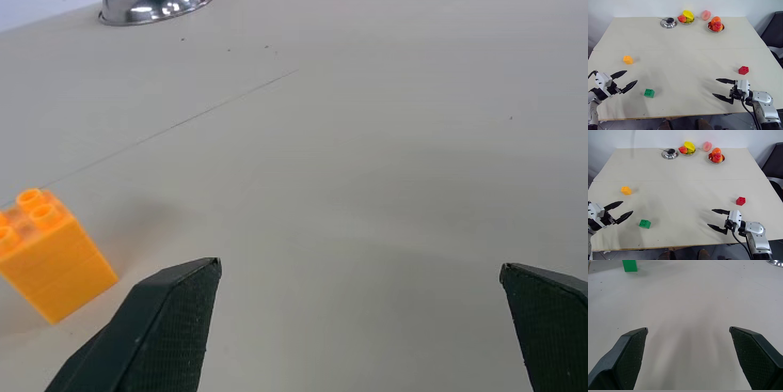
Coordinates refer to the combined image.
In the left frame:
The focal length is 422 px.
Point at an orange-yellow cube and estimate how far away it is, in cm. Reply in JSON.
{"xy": [48, 254], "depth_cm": 16.7}
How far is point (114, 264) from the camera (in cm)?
20.6
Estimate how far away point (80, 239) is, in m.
0.175
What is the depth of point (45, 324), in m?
0.188
